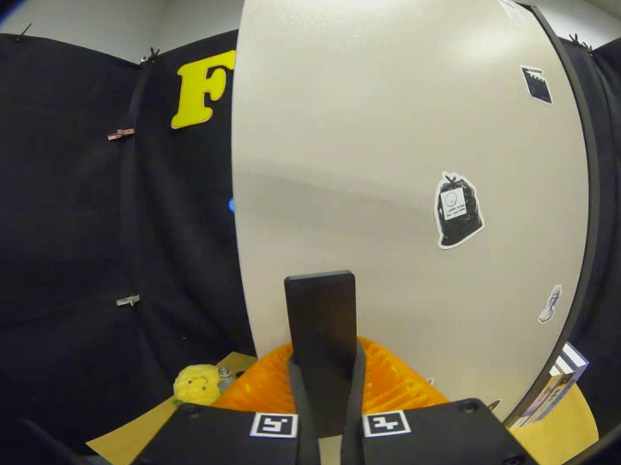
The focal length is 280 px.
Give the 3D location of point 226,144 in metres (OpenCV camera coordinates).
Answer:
(-0.250, -0.291, 0.758)

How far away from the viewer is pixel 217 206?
0.795 metres

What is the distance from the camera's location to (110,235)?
765 mm

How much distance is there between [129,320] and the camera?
78.5cm

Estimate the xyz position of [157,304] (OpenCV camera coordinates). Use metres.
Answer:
(-0.547, 0.296, 0.868)

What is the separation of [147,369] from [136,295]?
0.322 metres

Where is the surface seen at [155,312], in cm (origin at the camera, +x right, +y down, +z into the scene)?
(-55.9, 33.0, 86.6)

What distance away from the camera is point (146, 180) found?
0.833 meters

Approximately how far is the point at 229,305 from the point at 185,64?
96.1cm

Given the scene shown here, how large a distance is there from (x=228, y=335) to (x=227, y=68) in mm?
992

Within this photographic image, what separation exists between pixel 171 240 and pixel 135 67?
0.846m

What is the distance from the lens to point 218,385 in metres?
0.558

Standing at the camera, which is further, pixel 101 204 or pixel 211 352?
pixel 211 352

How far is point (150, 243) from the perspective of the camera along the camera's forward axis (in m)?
0.854

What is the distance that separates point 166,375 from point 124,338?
0.242 meters

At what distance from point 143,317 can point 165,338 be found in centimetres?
11.9

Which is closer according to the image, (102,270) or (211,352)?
(102,270)

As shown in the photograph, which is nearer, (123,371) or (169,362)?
(123,371)

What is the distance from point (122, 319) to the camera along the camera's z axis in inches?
29.87

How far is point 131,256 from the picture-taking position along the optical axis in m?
0.828

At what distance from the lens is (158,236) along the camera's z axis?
0.853 metres
